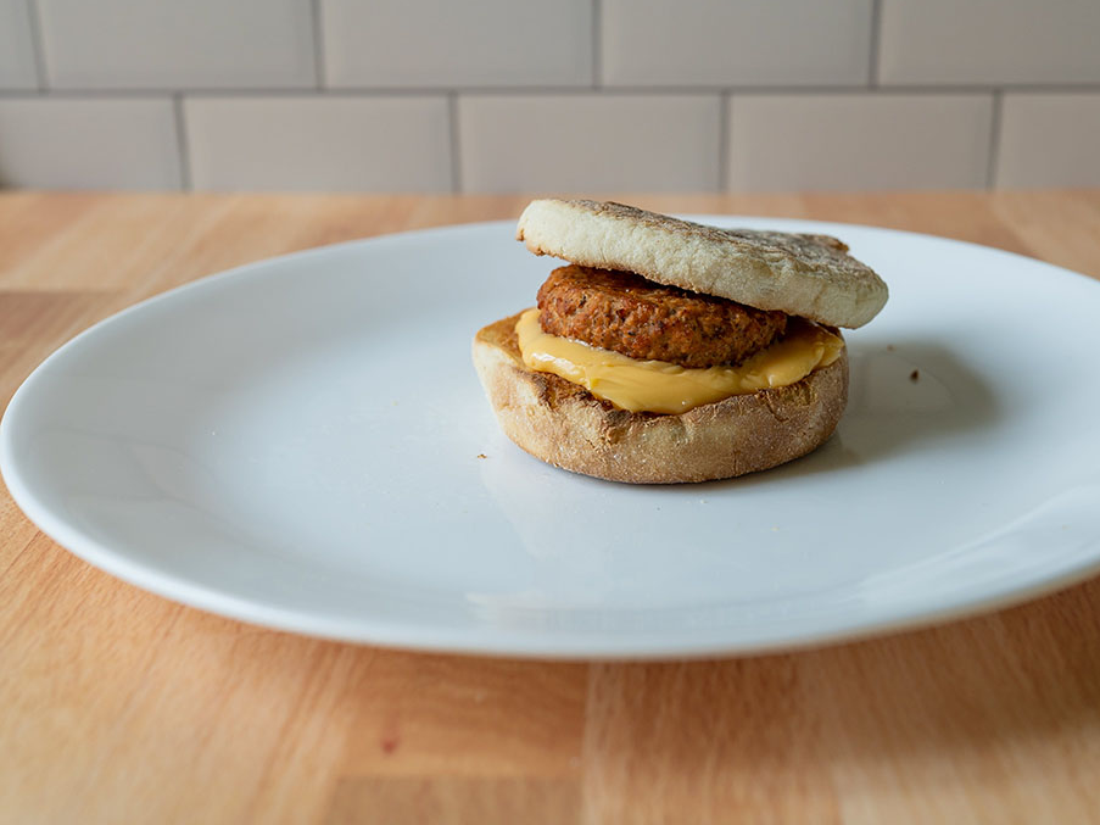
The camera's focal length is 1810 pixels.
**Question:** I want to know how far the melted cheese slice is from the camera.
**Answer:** about 43.7cm

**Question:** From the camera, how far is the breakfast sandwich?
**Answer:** about 43.6cm

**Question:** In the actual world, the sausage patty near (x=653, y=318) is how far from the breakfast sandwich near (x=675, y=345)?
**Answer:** about 0.8cm

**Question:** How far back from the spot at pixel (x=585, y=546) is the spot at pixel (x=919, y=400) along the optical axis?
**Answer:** about 7.9cm

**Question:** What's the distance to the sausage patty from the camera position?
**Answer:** about 43.5cm

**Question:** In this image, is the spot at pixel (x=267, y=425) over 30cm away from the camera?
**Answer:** yes

